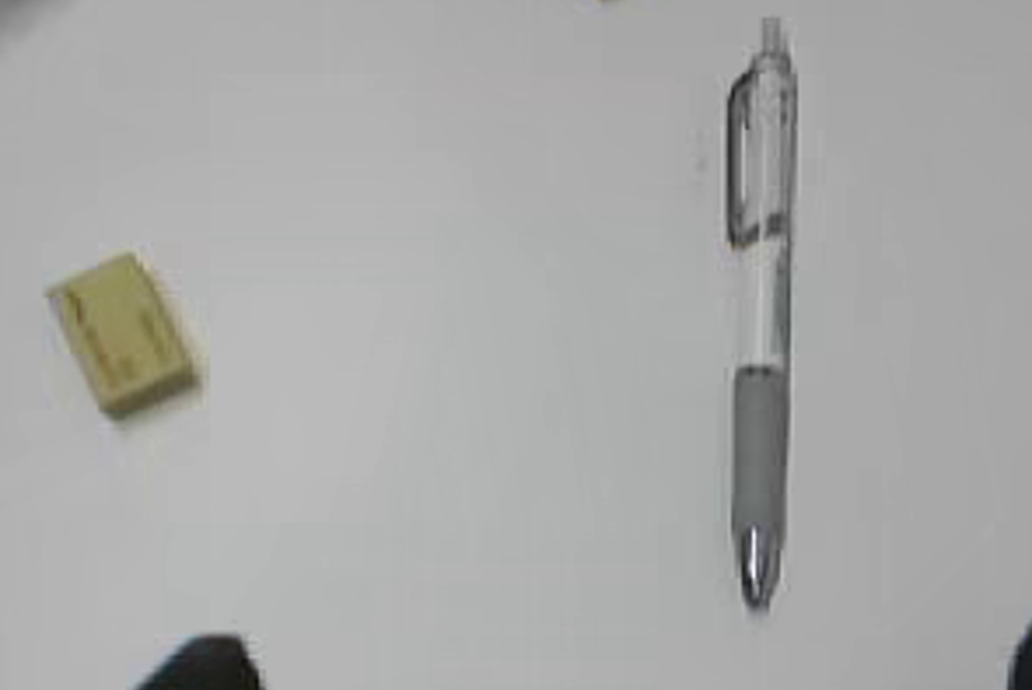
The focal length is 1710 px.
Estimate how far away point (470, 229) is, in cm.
40.7
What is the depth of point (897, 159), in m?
0.415
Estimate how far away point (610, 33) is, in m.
0.424
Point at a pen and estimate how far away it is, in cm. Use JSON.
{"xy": [764, 99], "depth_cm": 41.0}
